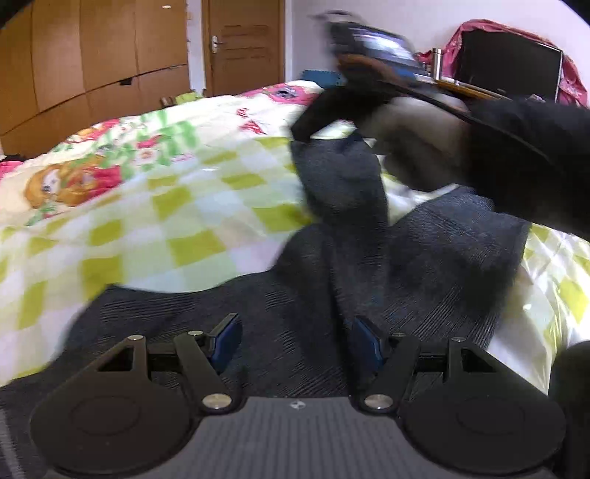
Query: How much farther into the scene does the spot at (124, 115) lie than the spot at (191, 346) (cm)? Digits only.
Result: 147.0
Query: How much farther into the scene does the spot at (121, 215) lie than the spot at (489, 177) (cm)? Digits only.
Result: 18.5
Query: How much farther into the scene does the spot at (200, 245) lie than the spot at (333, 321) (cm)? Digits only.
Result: 9.4
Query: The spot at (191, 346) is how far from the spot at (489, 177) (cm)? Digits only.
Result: 20.2
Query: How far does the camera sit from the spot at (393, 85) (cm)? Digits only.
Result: 16.2
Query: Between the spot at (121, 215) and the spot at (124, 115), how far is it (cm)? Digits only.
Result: 188.1
